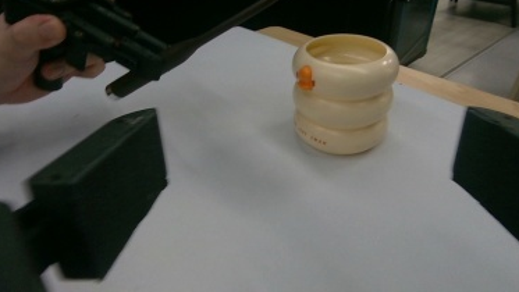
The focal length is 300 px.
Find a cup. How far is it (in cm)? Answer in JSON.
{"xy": [344, 98], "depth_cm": 27.1}
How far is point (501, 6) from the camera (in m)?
3.278
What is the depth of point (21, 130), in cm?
37.2
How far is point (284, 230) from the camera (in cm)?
24.3
